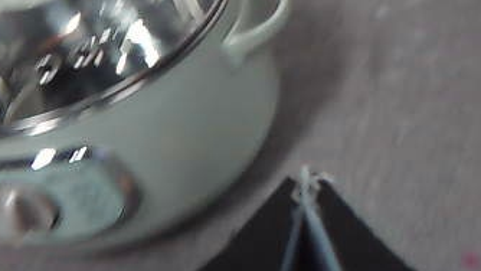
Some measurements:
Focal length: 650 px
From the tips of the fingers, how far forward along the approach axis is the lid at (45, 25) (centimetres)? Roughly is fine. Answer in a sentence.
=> The approach-axis offset between the TCP and the lid at (45, 25) is 38 centimetres.
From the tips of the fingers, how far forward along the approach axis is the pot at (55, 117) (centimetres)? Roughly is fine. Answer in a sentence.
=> The approach-axis offset between the TCP and the pot at (55, 117) is 21 centimetres.
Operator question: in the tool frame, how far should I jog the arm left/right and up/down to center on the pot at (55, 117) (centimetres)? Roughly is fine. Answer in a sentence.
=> The in-plane displacement from the gripper axis to the pot at (55, 117) amounts to 14 centimetres to the left and 8 centimetres down.
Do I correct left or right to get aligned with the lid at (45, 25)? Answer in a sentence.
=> In this image, the lid at (45, 25) sits on the gripper's left.
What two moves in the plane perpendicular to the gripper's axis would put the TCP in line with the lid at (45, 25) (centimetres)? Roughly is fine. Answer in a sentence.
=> The sideways and vertical offset from the gripper's axis to the lid at (45, 25) is 21 centimetres to the left and 8 centimetres down.
